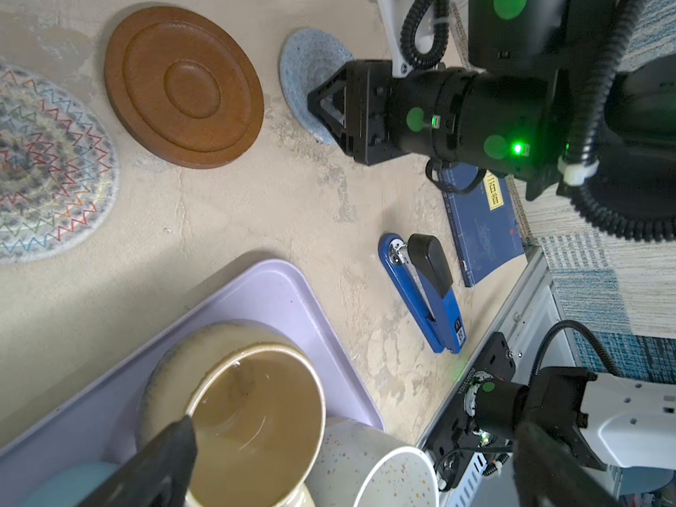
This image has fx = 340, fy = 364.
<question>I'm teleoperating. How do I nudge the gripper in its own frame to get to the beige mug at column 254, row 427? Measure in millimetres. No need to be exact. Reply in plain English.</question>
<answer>Measured from the fingertips in the end effector's frame, the beige mug at column 254, row 427 lies 68mm left, 114mm down and 91mm forward.</answer>
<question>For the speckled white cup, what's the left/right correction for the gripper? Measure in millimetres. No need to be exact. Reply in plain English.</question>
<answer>Compared with the fingertips, the speckled white cup sits off to the side by 21mm right.</answer>
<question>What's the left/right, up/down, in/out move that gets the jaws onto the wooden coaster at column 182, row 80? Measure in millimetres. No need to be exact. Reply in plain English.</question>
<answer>To land the fingertips on the wooden coaster at column 182, row 80, translate the gripper 123mm left, 77mm up and 207mm forward.</answer>
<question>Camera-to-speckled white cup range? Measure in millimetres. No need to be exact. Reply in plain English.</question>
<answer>The distance from the camera to the speckled white cup is 264mm.</answer>
